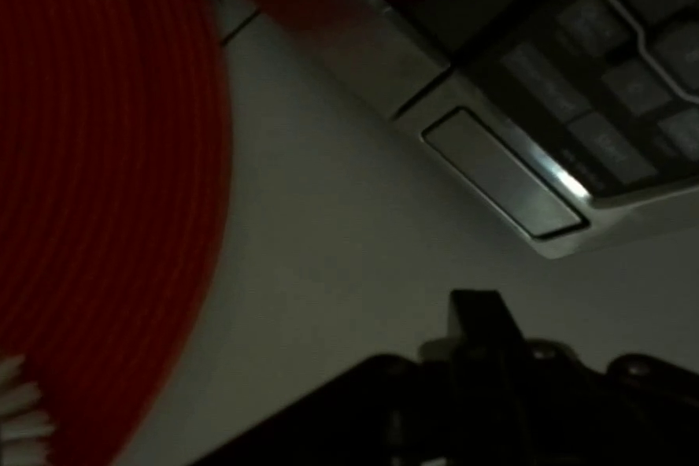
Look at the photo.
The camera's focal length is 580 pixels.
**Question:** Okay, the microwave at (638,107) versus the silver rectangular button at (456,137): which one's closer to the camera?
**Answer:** microwave

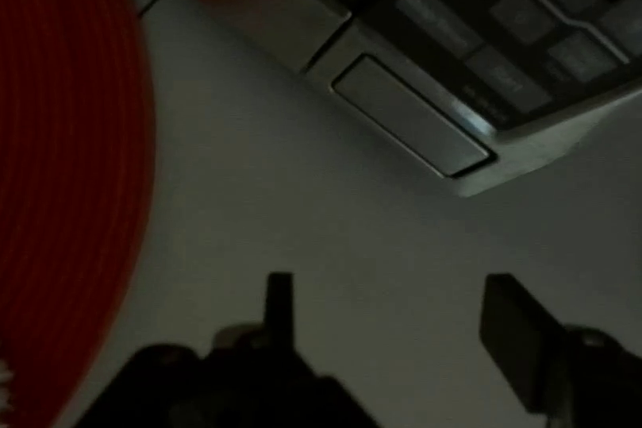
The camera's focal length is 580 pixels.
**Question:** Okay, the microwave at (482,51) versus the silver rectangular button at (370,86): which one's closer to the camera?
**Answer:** microwave

